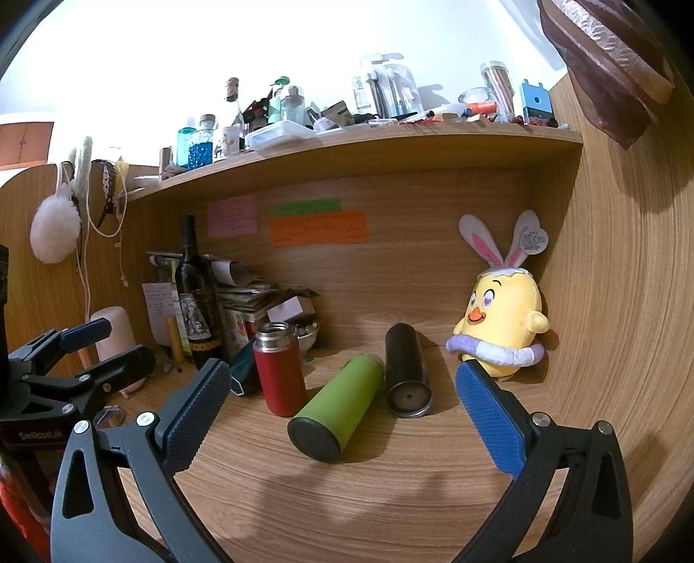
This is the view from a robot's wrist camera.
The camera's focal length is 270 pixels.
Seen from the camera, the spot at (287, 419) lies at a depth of 34.2 cm.
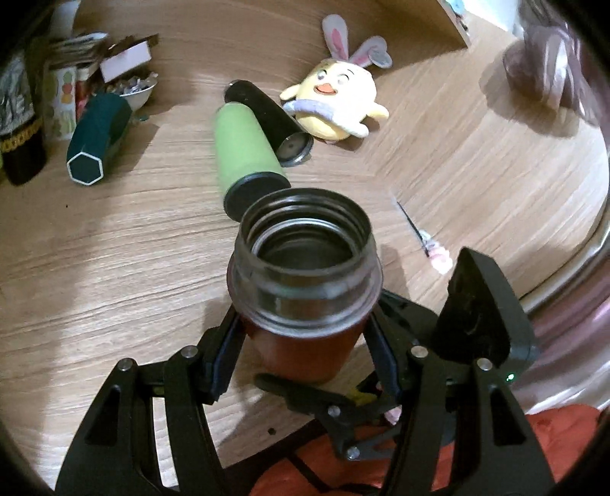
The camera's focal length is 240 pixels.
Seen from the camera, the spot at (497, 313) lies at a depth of 8.2 cm.
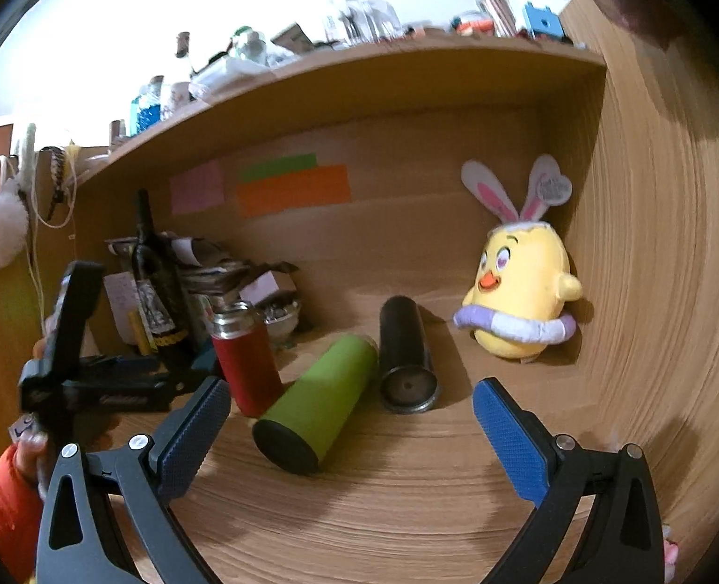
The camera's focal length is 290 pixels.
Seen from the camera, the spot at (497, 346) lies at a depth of 32.4 cm.
